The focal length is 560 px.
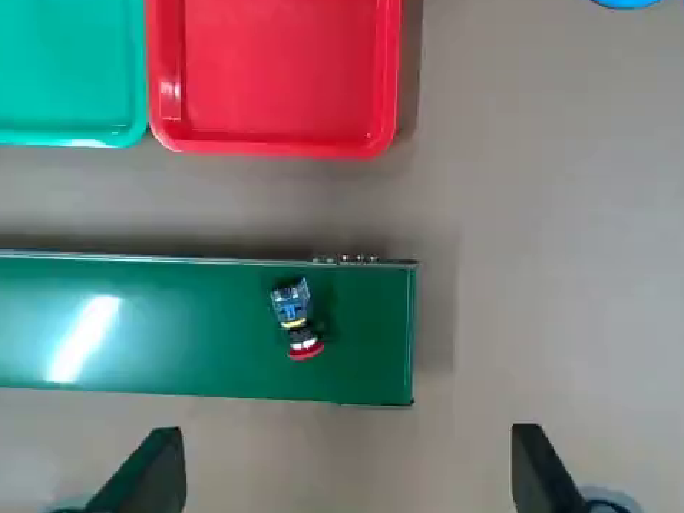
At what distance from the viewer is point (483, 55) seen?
577 millimetres

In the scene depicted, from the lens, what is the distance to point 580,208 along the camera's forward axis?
1.970ft

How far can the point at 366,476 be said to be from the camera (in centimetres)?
70.0

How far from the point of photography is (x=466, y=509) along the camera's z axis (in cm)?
69.5

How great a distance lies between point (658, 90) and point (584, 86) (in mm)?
80

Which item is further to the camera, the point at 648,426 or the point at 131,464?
the point at 648,426

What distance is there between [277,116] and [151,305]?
24.4 cm

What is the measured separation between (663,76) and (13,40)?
710 millimetres

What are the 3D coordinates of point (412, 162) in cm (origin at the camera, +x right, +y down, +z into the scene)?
(7.9, -10.5, 61.0)

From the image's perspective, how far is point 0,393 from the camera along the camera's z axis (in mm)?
728

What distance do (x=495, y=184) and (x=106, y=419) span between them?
55.5cm

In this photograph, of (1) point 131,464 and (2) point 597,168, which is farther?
(2) point 597,168

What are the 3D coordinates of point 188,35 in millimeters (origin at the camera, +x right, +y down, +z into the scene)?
(-166, -241, 604)

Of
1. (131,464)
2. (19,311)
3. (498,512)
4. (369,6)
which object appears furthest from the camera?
(498,512)

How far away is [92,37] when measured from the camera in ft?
2.021

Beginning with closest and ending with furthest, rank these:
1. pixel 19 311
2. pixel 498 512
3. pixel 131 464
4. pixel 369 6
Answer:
pixel 131 464
pixel 369 6
pixel 19 311
pixel 498 512

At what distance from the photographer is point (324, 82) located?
1.964 ft

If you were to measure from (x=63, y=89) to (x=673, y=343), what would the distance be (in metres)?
0.753

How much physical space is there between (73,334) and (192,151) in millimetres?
235

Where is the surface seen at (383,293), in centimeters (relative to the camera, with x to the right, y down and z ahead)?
(4.4, 3.7, 57.5)

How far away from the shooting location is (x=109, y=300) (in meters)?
0.607

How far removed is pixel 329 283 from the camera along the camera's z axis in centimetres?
57.9

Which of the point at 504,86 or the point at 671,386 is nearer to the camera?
the point at 504,86
